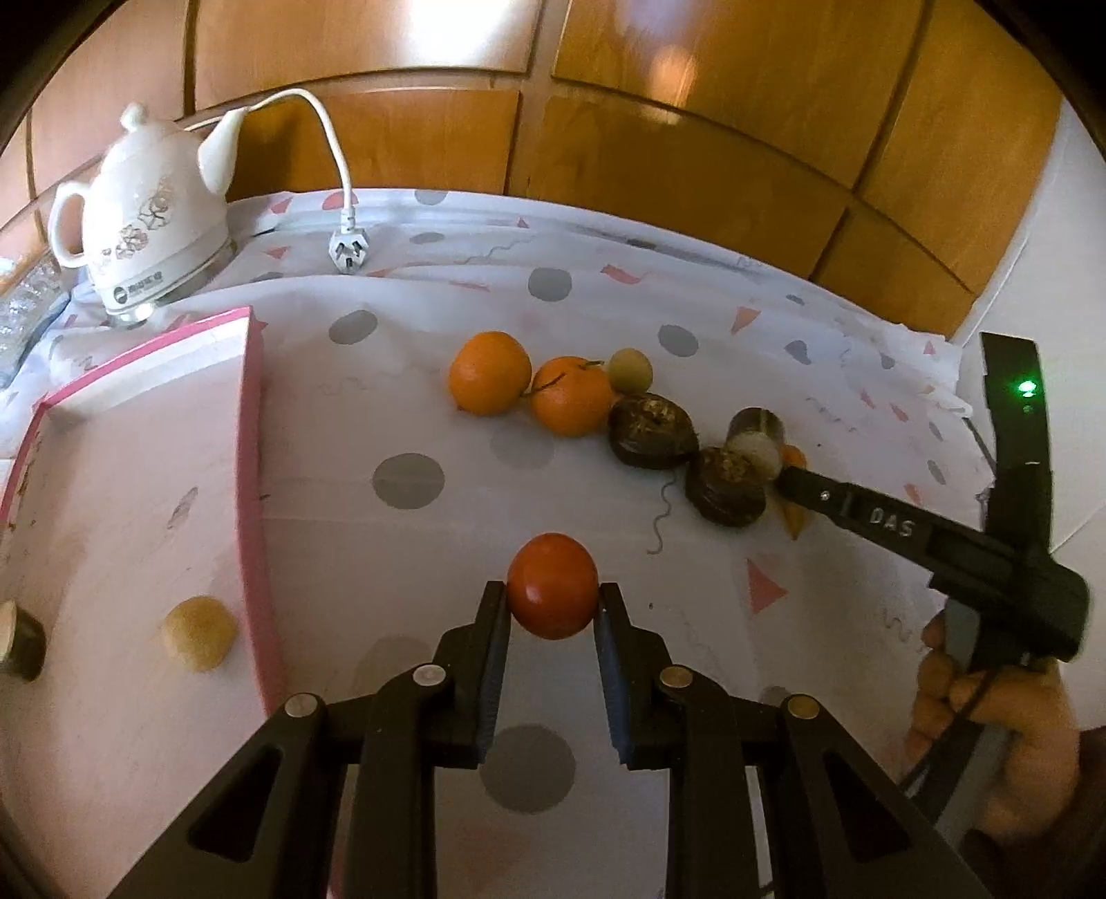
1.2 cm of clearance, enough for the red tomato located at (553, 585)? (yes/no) no
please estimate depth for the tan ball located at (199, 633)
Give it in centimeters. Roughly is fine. 9 cm
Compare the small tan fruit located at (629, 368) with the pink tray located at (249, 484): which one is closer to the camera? the pink tray
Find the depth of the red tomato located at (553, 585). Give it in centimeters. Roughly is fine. 11 cm
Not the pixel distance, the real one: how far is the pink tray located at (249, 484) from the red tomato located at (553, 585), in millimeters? 119 mm
